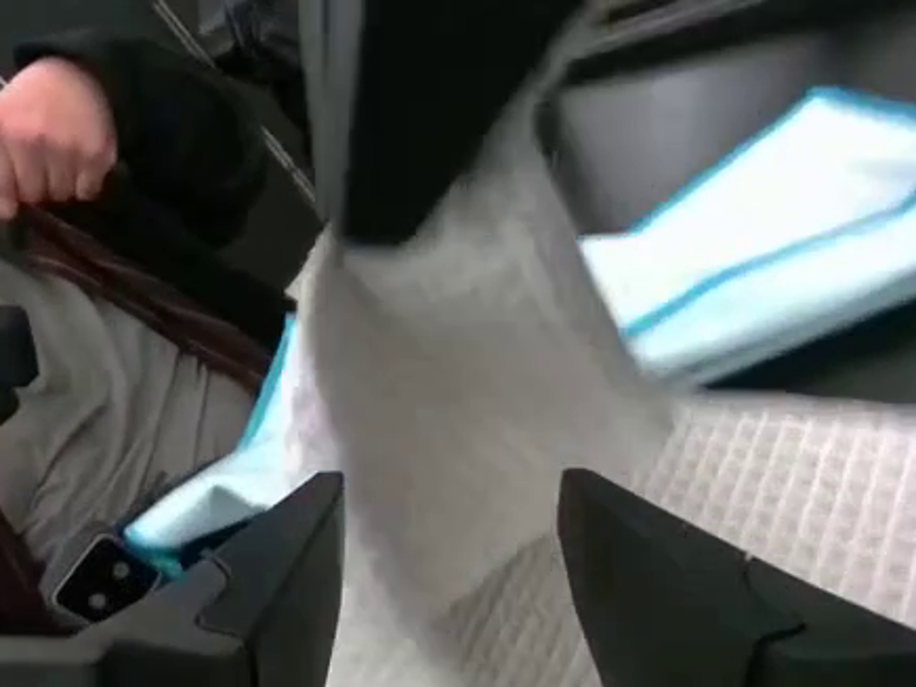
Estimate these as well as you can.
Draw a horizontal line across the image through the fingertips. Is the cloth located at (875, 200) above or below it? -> above
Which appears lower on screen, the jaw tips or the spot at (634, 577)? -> the spot at (634, 577)
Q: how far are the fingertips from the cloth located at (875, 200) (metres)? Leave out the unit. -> 0.242
